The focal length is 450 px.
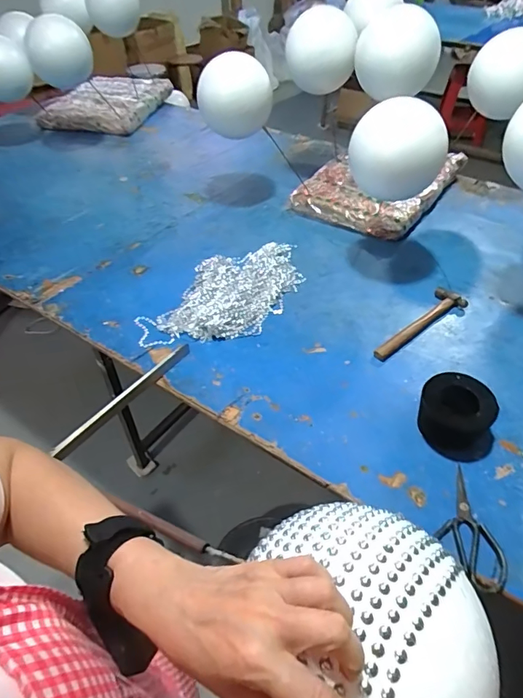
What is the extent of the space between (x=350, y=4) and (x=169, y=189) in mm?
888

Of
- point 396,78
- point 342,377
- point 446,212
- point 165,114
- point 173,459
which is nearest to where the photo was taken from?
point 342,377

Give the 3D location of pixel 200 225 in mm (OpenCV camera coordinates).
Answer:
(-185, -375, 1354)

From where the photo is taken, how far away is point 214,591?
27.5 cm

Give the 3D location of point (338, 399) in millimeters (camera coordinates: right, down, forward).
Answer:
(146, 96, 845)

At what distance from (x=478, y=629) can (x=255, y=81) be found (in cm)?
124.8

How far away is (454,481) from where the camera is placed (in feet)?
2.34

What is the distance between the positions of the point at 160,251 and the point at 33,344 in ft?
3.97

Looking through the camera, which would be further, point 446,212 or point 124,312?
point 446,212

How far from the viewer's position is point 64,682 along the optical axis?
0.23 meters

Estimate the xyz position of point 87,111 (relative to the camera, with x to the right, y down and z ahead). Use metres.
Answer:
(-0.849, -1.159, 2.175)

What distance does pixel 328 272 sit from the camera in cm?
114.8

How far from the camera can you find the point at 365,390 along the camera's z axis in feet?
2.83

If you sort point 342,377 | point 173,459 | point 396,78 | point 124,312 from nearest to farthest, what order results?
point 342,377 → point 124,312 → point 396,78 → point 173,459

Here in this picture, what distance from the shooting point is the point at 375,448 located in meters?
0.76

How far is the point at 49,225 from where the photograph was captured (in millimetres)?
1421

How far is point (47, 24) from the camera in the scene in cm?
166.5

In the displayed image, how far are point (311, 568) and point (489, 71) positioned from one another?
1475 millimetres

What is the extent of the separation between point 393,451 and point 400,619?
509 mm

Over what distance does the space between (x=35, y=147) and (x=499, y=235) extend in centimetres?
187.3

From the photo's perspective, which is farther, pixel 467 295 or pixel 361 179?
pixel 467 295

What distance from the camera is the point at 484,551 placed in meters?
0.63

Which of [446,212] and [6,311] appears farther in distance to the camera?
[6,311]
